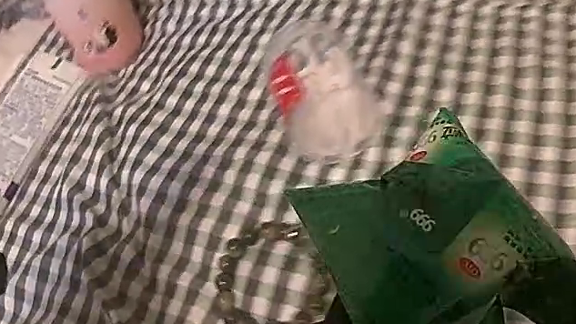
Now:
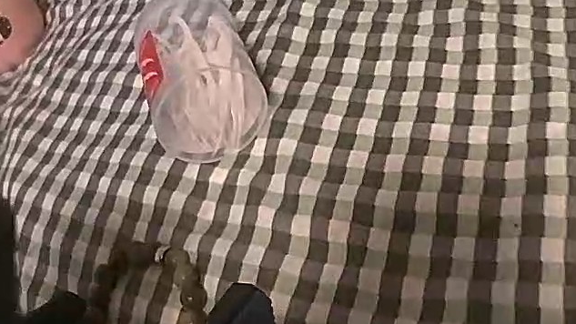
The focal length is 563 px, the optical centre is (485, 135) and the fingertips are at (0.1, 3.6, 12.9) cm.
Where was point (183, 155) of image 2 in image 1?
[305, 156]
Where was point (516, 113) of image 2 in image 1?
[573, 139]
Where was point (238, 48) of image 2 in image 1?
[355, 75]
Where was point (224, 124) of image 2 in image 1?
[342, 134]
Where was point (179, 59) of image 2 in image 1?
[304, 79]
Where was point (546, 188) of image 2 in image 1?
out of view
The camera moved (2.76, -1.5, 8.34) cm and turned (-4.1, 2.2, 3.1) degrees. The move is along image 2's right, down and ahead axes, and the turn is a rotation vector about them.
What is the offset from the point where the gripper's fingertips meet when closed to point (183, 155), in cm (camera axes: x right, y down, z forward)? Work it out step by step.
Match in image 1: (305, 156)
Lens distortion: too large to triangulate
Depth ≈ 26.2 cm
Right of the camera ≈ -15.7 cm
Down from the camera ≈ 1.0 cm
Offset = (right, down, depth) - fingertips = (-15.7, 1.0, 26.2) - (0.1, 3.6, 12.9) = (-15.8, -2.6, 13.3) cm
Between the fingers? no
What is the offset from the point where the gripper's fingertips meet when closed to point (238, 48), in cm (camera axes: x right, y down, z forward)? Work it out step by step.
Match in image 1: (355, 75)
Lens distortion: too large to triangulate
Depth ≈ 26.7 cm
Right of the camera ≈ -12.7 cm
Down from the camera ≈ -4.5 cm
Offset = (right, down, depth) - fingertips = (-12.7, -4.5, 26.7) - (0.1, 3.6, 12.9) = (-12.8, -8.1, 13.8) cm
Between the fingers? no
